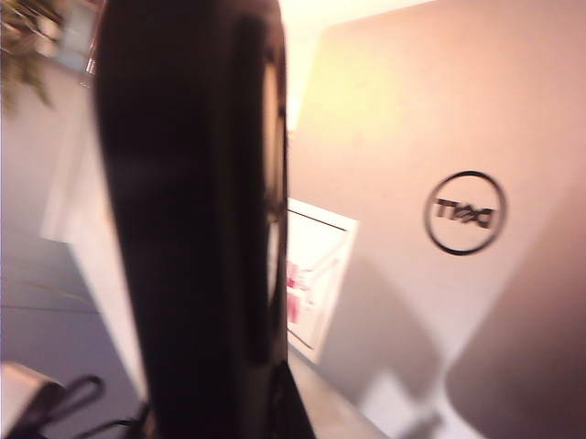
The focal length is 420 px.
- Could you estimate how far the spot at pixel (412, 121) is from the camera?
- 23.0 centimetres.
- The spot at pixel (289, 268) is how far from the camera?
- 29.0 centimetres.
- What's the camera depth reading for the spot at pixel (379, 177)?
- 24.1 centimetres.
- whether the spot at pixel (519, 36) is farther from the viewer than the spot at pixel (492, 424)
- Yes.
